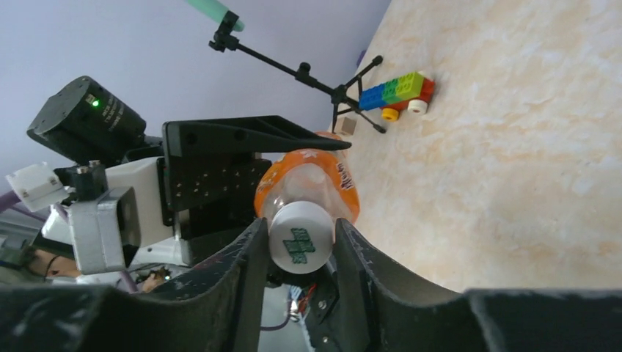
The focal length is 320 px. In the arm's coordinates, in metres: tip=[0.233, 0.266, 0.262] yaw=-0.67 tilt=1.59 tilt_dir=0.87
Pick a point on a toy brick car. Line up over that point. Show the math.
Toy brick car: pixel (392, 91)
Spot straight below the gripper: (570, 317)
Gap right in the image ~ -0.052 m
Gap up in the image ~ 0.341 m
Image right, in the arm's axes = (cos(yaw), sin(yaw)) = (cos(-0.67), sin(-0.67)) = (0.784, -0.621)
Image up, in the arm's axes = (-sin(yaw), cos(yaw)) = (0.621, 0.784)
Move = gap right * image right + gap up * image up = -0.052 * (0.784, -0.621) + 0.341 * (0.621, 0.784) = (0.171, 0.300) m
Goal = tip + move = (0.233, 0.266) + (0.171, 0.300) = (0.404, 0.566) m
Length of the move = sqrt(0.171**2 + 0.300**2) = 0.345 m
Lined up already (within 0.02 m)? 0.345 >= 0.02, so no
